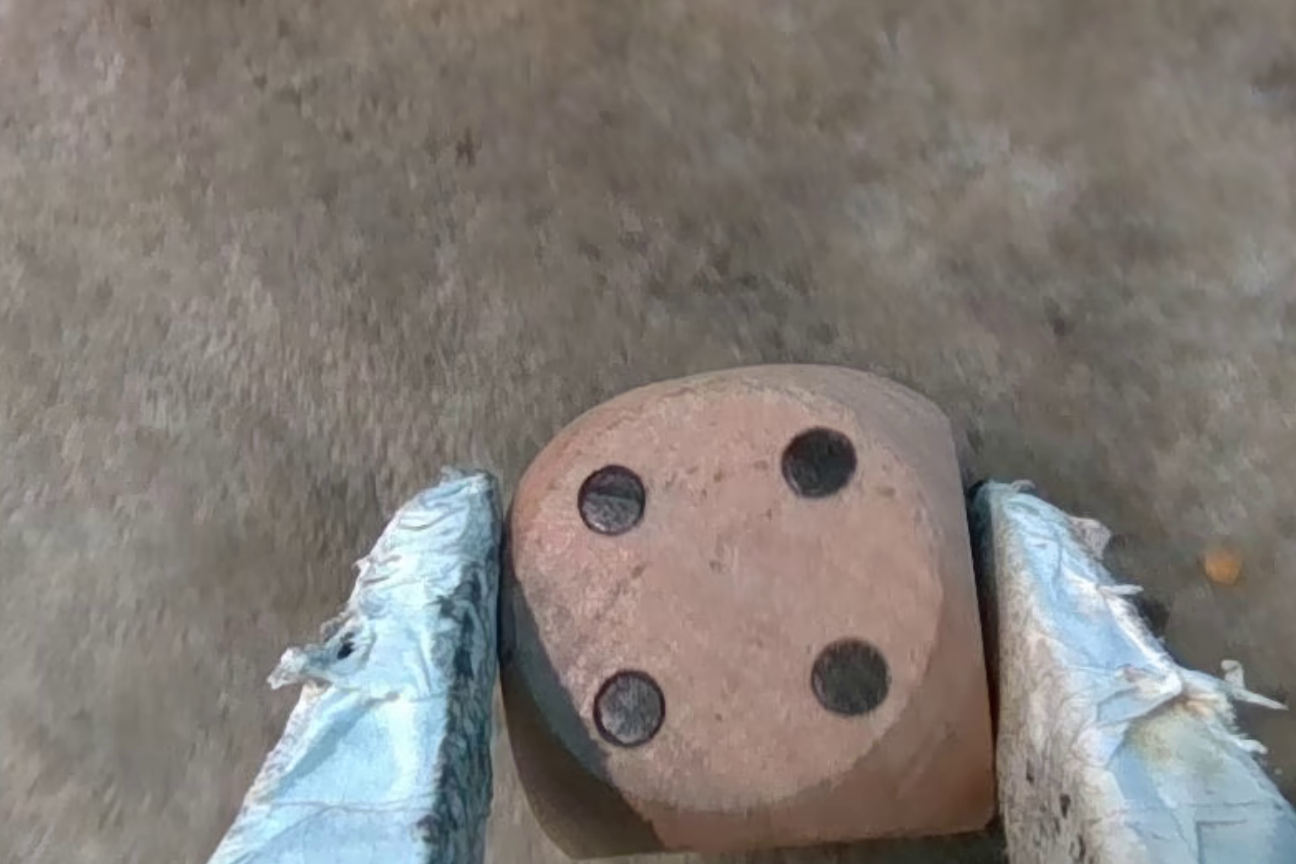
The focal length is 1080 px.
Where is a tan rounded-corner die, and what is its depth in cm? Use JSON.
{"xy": [750, 614], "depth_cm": 11.5}
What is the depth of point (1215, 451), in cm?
12.7
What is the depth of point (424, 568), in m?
0.113
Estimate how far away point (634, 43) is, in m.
0.152
